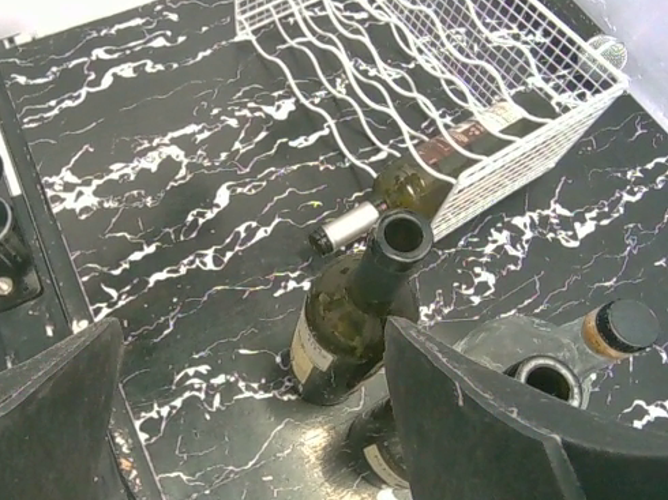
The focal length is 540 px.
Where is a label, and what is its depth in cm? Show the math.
Pixel: (375, 459)
Edge pixels: (367, 448), (399, 487)
Apparent span = √((399 − 367)² + (487 − 448)²) = 50 px
Actual span ≈ 3.8 cm
Depth = focal length × actual span ÷ apparent span = 540 × 3.8 ÷ 50 = 41.0 cm
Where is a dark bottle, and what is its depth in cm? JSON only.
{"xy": [336, 350], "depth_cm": 34.0}
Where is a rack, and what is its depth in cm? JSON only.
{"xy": [424, 37], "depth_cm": 69.8}
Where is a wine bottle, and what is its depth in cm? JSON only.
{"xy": [402, 185], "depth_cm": 53.3}
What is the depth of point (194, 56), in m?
0.678
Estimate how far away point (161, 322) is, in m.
0.537
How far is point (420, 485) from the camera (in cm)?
11.7
